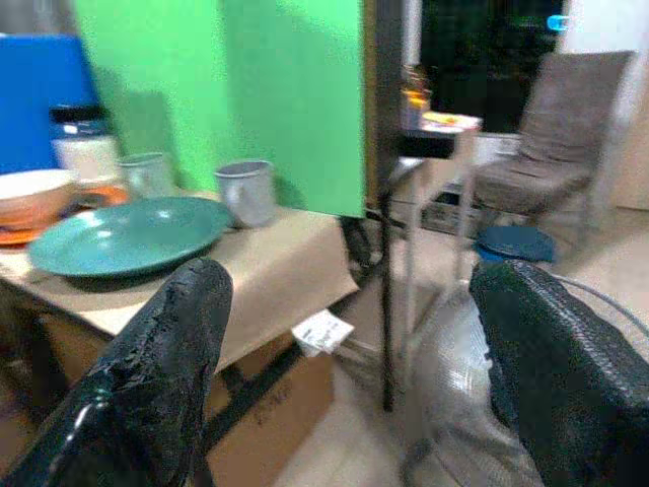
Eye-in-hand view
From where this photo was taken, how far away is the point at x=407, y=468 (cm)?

It's roughly 91.5 centimeters from the lens.

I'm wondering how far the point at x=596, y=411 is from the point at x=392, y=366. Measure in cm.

About 101.1 centimeters, straight-line.

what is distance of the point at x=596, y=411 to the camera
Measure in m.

That's 0.060 meters.

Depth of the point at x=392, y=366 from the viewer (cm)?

Roughly 102.1 centimeters.

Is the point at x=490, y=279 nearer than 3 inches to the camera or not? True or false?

False.

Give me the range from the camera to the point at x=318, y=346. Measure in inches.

Looks like 19.9 inches.

